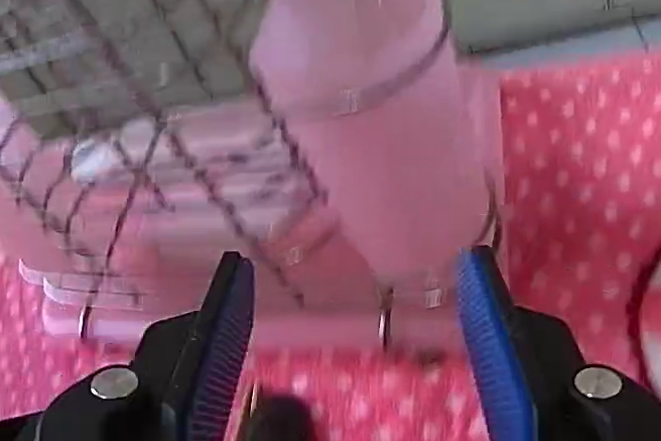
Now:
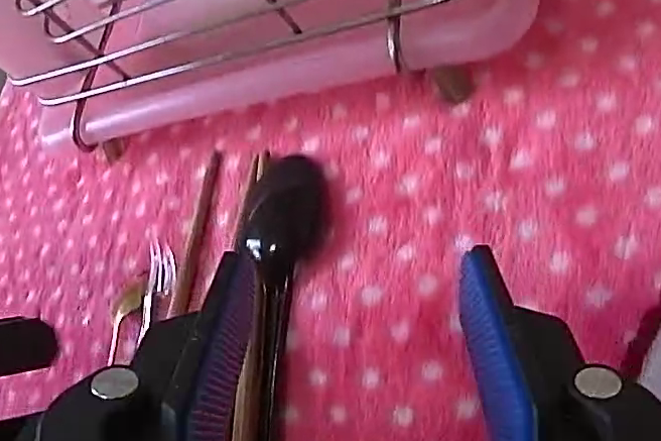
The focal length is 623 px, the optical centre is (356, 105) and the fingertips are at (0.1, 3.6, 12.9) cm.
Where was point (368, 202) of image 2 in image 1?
out of view
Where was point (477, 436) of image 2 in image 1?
out of view
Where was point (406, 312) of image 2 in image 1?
out of view
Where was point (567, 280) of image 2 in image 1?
out of view
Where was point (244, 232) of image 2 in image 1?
out of view
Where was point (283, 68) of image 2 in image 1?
[283, 324]
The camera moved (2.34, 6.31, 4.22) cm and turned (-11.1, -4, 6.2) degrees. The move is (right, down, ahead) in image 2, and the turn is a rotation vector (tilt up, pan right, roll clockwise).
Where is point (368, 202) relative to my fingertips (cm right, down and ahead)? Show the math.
Match in image 1: out of view, so can't triangulate
Estimated depth ≈ 23.0 cm
Right of the camera = (x - centre x) × depth / focal length = (368 - 356) × 23.0 / 623 = 0.4 cm
Down from the camera = (y - centre y) × depth / focal length = (202 - 105) × 23.0 / 623 = 3.6 cm
Offset = (right, down, depth) - fingertips = (0.4, 3.6, 23.0) - (0.1, 3.6, 12.9) = (0.3, 0.0, 10.1) cm
Between the fingers? no
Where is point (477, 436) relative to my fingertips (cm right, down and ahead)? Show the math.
Match in image 1: out of view, so can't triangulate
Estimated depth ≈ 16.5 cm
Right of the camera ≈ 3.6 cm
Down from the camera ≈ 9.9 cm
Offset = (right, down, depth) - fingertips = (3.6, 9.9, 16.5) - (0.1, 3.6, 12.9) = (3.5, 6.3, 3.6) cm
Between the fingers? no
